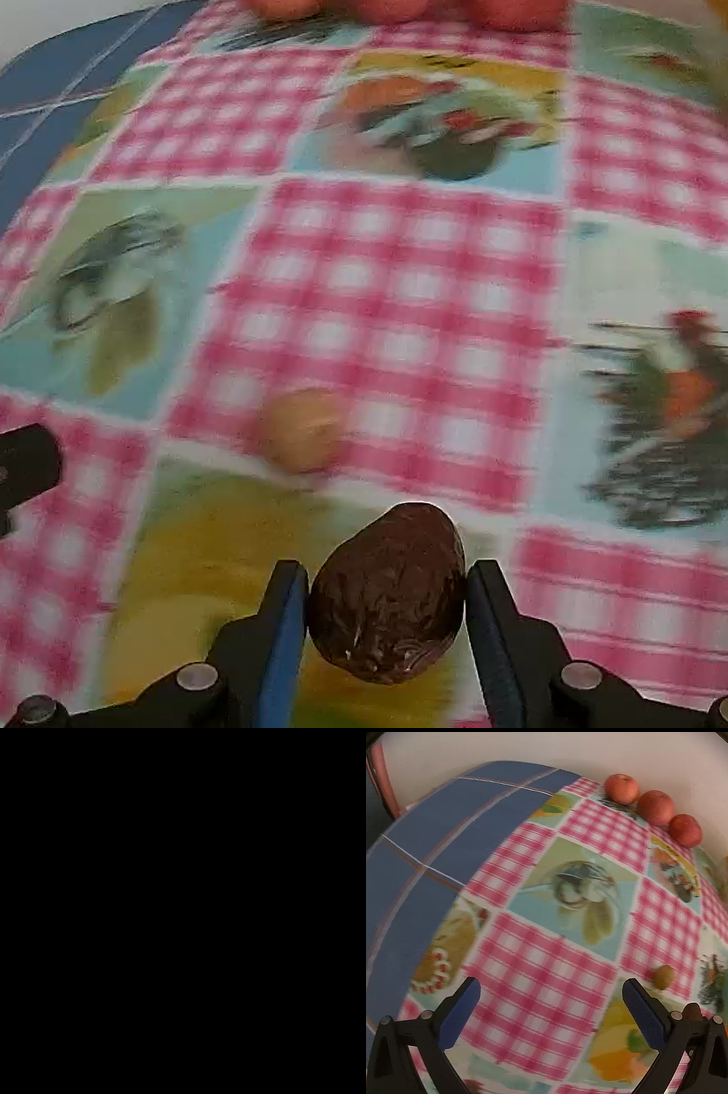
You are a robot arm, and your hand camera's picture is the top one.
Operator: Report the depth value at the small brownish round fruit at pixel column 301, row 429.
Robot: 151 millimetres
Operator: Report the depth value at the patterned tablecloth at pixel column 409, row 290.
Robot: 193 millimetres
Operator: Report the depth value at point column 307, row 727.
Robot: 127 millimetres
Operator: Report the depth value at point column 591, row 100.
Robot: 237 millimetres
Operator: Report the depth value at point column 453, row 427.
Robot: 166 millimetres
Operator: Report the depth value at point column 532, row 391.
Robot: 168 millimetres
